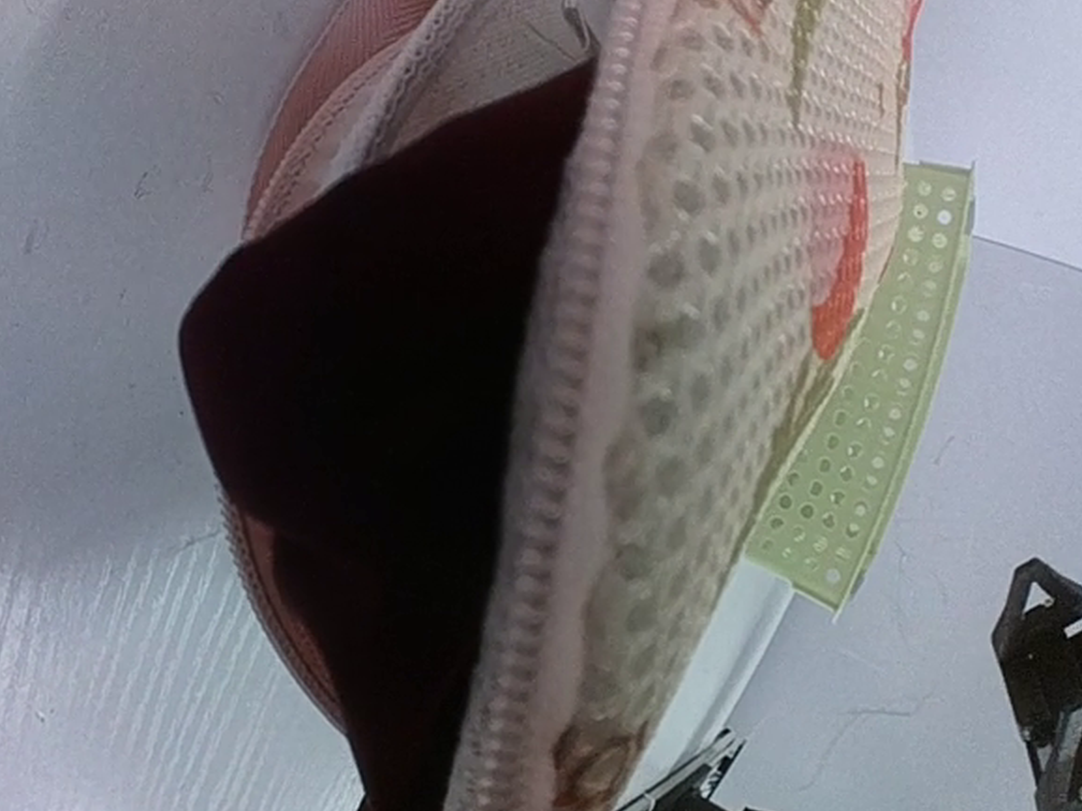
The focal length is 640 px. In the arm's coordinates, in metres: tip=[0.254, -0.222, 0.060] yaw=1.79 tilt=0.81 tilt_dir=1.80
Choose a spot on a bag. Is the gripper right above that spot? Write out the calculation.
Bag: at (513, 356)
Where the gripper would land: (278, 566)
Offset right in the picture ≈ -0.008 m (measured in the arm's xy plane; from this camera angle, the point appears right of the landing spot)
Offset up in the picture ≈ 0.068 m
Picture right, in the arm's axes = (cos(yaw), sin(yaw)) = (cos(1.79), sin(1.79)) = (-0.217, 0.976)
Picture up, in the arm's axes = (-sin(yaw), cos(yaw)) = (-0.976, -0.217)
Move = offset right × picture right + offset up × picture up = -0.008 × (-0.217, 0.976) + 0.068 × (-0.976, -0.217) = (-0.065, -0.023) m
Goal = tip + move = (0.254, -0.222) + (-0.065, -0.023) = (0.189, -0.245) m
Length of the move = √((-0.065)² + (-0.023)²) = 0.069 m
Lined up (within 0.02 m)? 0.069 ≥ 0.02, so no
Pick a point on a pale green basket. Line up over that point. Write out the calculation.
Pale green basket: at (820, 525)
Where the gripper would land: (278, 566)
Offset right in the picture ≈ 0.295 m
Offset up in the picture ≈ -0.125 m (measured in the arm's xy plane; from this camera angle, the point appears above the landing spot)
Picture right, in the arm's axes = (cos(yaw), sin(yaw)) = (cos(1.79), sin(1.79)) = (-0.217, 0.976)
Picture up, in the arm's axes = (-sin(yaw), cos(yaw)) = (-0.976, -0.217)
Move = offset right × picture right + offset up × picture up = 0.295 × (-0.217, 0.976) + (-0.125) × (-0.976, -0.217) = (0.058, 0.315) m
Goal = tip + move = (0.254, -0.222) + (0.058, 0.315) = (0.312, 0.093) m
Length of the move = √(0.058² + 0.315²) = 0.320 m
Lined up to begin with (within 0.02 m)? 0.320 ≥ 0.02, so no
